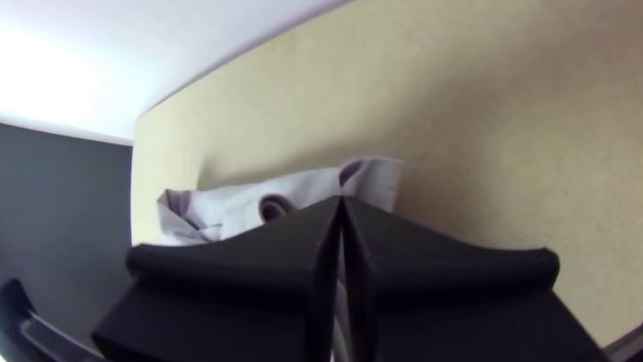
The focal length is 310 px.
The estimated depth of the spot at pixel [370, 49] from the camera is 16.9 centimetres.
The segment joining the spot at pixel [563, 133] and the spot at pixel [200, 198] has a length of 27.0 centimetres.
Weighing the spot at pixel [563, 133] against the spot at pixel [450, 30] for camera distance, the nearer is the spot at pixel [563, 133].
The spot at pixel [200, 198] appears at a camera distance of 26.6 centimetres.
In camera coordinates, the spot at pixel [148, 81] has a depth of 38.9 centimetres.
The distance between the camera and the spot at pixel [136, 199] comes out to 58.3 centimetres.
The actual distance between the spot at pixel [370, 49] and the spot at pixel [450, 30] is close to 5.2 centimetres.
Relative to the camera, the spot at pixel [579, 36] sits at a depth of 8.7 centimetres.
